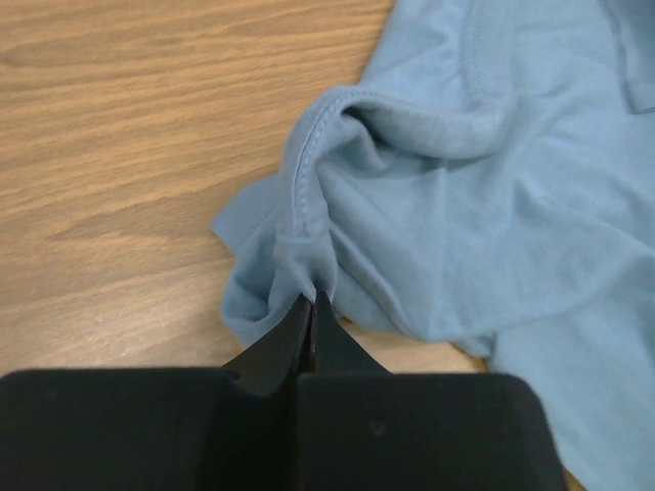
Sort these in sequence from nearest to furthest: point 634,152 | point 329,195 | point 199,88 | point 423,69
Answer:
point 329,195, point 199,88, point 423,69, point 634,152

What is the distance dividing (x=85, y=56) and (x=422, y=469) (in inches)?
9.72

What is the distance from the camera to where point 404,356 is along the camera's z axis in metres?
0.212

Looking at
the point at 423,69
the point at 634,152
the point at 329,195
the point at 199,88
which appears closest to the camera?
the point at 329,195

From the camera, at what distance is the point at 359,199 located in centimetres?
19.3

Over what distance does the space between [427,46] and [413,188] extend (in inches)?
3.60

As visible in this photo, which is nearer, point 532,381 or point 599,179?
point 532,381

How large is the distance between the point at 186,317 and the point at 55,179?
3.60 inches

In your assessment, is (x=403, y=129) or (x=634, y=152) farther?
(x=634, y=152)

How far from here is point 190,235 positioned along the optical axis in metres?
0.200

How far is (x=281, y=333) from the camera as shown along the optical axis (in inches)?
3.97

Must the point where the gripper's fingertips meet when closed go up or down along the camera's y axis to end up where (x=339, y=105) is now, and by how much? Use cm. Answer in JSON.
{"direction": "up", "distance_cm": 7.8}

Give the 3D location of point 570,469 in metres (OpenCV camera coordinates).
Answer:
(0.131, 0.119, 0.216)

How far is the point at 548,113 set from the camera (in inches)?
9.60

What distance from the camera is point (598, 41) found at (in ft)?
0.900

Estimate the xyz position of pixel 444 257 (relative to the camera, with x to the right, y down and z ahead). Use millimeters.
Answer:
(61, 4, 213)

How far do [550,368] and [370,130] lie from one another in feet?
0.540

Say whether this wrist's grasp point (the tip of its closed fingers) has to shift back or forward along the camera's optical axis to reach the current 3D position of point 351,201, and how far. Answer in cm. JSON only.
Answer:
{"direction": "forward", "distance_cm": 4.0}

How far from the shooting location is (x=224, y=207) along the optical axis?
0.672 ft

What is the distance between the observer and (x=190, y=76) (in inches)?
8.37

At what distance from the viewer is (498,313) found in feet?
0.694

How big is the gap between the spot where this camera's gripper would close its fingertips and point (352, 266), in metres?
0.047

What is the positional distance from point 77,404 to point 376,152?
0.189 m

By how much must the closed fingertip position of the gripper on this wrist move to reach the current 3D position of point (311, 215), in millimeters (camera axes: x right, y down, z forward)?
(0, -32, -3)

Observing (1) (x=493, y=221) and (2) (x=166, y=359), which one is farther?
(1) (x=493, y=221)

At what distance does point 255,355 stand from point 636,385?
0.813 feet

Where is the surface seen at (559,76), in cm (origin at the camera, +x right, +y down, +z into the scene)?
(14.9, -11.3, 25.8)
